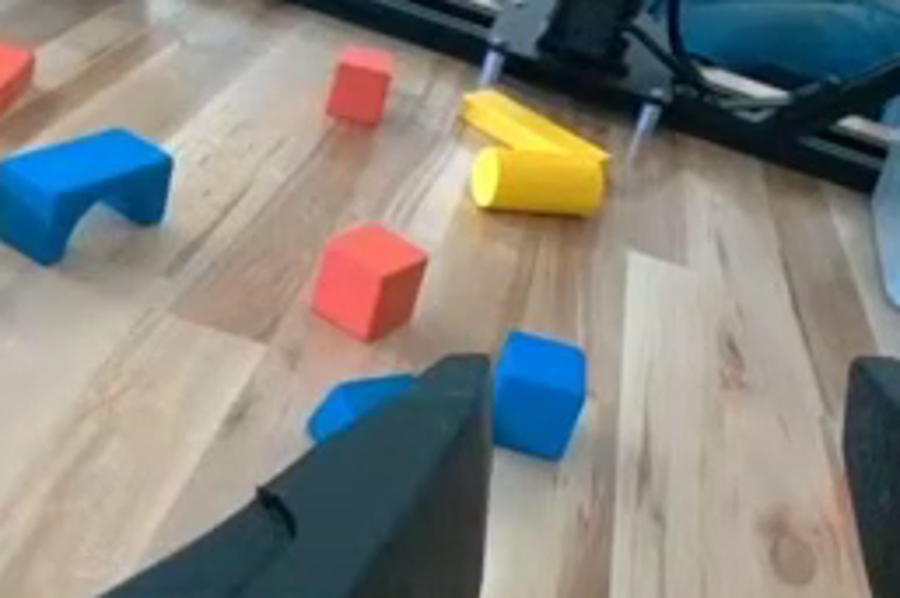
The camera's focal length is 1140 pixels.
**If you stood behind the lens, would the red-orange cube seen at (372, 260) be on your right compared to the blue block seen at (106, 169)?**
yes

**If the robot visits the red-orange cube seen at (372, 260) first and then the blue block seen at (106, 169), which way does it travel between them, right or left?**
left

